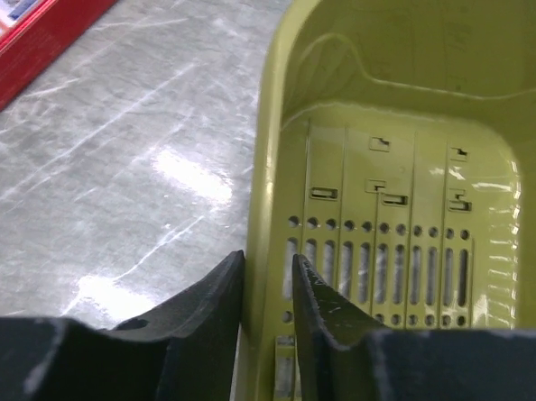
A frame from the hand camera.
Horizontally, the red box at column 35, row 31 is offset from the gripper to the left.
Counting only the direction the gripper points, the red box is ahead of the jaw tips by 7 inches.
